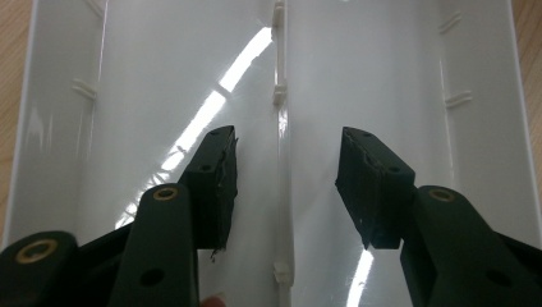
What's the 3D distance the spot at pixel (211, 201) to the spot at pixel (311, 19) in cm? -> roughly 10.4 centimetres
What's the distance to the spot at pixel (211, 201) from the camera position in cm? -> roughly 7.5 centimetres
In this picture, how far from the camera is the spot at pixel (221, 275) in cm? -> roughly 11.4 centimetres
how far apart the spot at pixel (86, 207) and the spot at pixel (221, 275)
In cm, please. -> roughly 6.2 centimetres
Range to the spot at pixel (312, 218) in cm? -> roughly 12.0 centimetres
